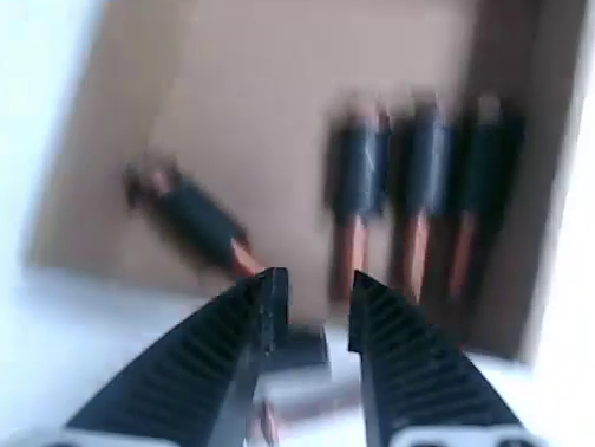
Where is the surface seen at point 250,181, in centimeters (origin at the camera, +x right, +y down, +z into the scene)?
(-1.8, -1.7, 21.1)

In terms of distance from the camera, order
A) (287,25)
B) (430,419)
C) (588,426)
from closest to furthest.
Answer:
(430,419), (588,426), (287,25)

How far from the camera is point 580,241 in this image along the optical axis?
189 millimetres

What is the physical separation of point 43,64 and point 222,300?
0.165 meters

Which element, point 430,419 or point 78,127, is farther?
point 78,127

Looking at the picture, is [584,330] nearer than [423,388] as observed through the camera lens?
No

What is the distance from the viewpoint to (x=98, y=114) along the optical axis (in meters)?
0.191

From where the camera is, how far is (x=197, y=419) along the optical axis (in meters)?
0.087

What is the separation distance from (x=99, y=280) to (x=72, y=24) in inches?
4.52

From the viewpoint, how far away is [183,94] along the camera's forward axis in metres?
0.223

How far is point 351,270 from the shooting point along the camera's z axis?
0.653ft

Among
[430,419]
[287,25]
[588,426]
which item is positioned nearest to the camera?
[430,419]

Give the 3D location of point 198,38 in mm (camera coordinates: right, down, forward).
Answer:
(-42, -79, 227)

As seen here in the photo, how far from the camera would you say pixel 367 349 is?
10.5 cm

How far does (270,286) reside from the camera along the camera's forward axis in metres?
0.128

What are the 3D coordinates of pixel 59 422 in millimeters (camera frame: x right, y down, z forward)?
(-88, 74, 205)

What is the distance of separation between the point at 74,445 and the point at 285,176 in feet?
0.469

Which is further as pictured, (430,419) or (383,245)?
(383,245)

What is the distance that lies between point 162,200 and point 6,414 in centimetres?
9.8

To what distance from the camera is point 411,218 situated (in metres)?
0.194

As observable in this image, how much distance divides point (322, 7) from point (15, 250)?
15.9cm

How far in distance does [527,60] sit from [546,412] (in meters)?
0.130

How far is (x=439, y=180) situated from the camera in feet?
0.629
